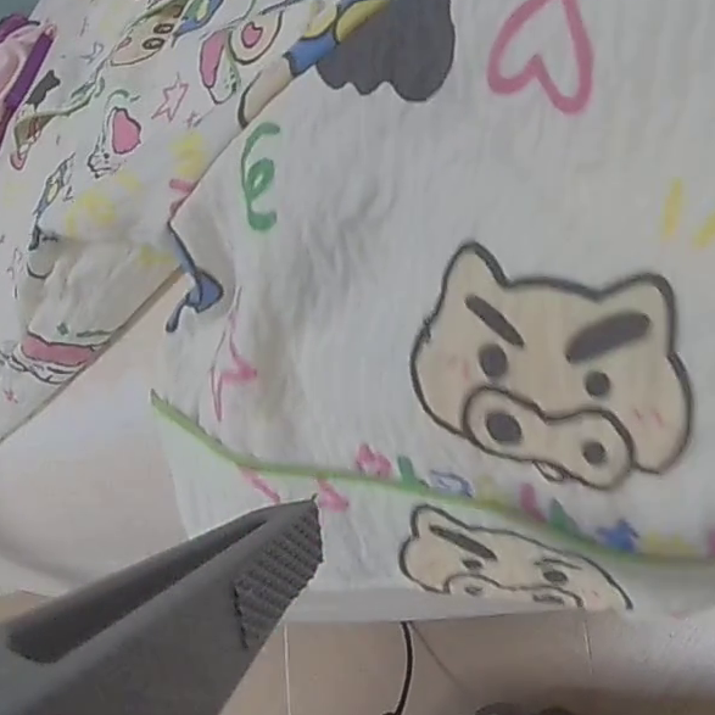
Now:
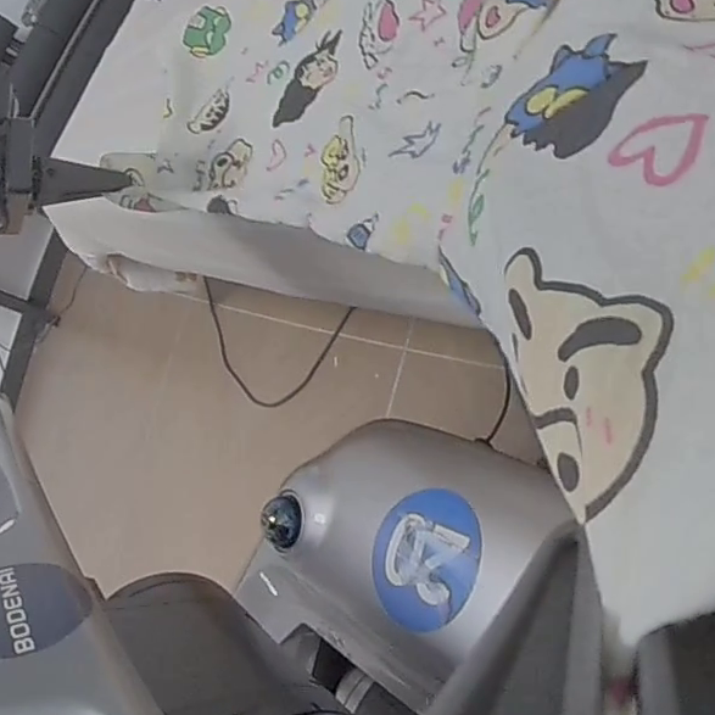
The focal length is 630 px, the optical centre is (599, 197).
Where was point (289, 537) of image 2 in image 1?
out of view
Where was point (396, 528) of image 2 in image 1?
out of view
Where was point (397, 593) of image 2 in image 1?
out of view
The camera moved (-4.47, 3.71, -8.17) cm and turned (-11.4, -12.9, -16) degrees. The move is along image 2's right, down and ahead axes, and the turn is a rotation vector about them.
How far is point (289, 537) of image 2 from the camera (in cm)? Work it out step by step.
Same point in image 1: out of view, so can't triangulate
Depth: about 42.5 cm
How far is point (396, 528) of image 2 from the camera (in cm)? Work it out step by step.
Same point in image 1: out of view, so can't triangulate
Depth: about 39.2 cm
